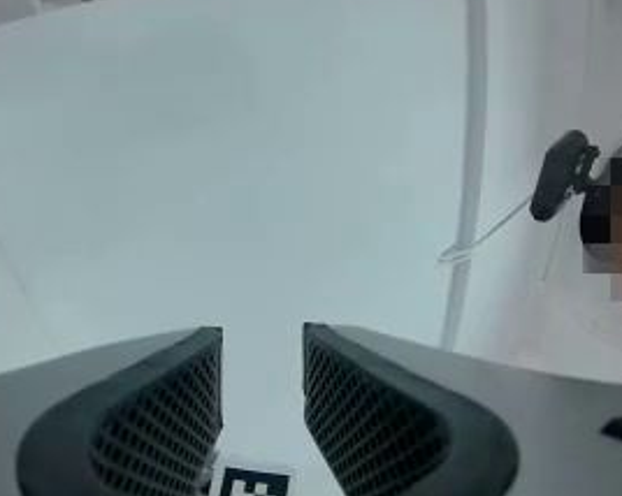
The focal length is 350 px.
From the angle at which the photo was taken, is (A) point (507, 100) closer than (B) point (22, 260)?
No

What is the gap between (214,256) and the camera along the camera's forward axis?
34.80 inches

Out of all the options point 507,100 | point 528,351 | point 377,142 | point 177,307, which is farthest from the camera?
point 528,351

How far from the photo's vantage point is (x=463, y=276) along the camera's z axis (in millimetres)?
1696

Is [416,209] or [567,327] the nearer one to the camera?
[416,209]

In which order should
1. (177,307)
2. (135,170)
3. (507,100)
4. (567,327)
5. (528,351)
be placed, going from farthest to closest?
(528,351) > (567,327) > (507,100) > (177,307) > (135,170)

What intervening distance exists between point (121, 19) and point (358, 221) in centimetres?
87.8

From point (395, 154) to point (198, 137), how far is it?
0.651 meters

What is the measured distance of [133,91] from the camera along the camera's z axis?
0.585 metres

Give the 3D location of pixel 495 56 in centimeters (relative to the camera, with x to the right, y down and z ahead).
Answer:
(71.5, -67.0, 110.5)

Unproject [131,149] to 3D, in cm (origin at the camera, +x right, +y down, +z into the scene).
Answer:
(-37.2, -19.1, 64.0)

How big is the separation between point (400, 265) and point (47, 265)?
46.00 inches

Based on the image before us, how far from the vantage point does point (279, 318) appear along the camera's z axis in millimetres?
1132

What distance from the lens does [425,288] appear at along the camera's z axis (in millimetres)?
1593

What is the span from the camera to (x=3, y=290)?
2.011 ft

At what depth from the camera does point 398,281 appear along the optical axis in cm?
143.0

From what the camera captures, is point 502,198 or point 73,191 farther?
point 502,198

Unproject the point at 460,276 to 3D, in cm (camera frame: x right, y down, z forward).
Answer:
(72.6, 16.0, 170.6)

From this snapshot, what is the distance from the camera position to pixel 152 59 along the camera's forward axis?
572 millimetres

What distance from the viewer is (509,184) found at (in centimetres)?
155.6

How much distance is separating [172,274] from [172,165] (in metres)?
0.283

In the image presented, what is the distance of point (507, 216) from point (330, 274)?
3.510 ft

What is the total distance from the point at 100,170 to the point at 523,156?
5.737 feet
